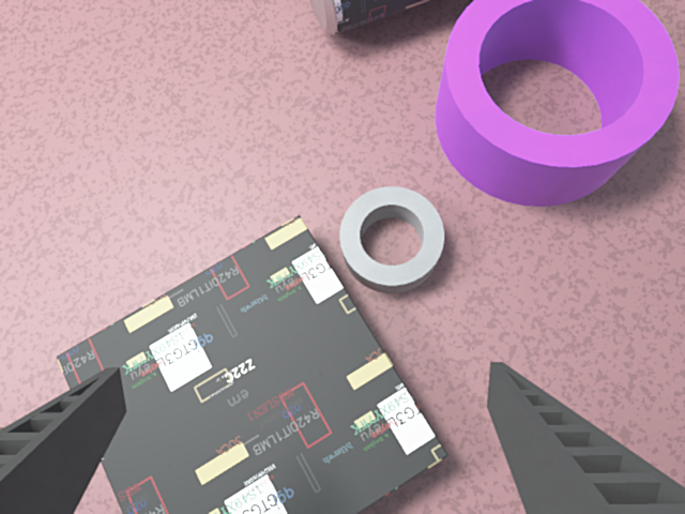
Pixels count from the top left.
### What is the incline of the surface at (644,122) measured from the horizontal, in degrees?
0°

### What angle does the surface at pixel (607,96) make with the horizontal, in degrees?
90°

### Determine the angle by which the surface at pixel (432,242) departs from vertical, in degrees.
90°

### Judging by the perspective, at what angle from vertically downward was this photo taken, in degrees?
16°

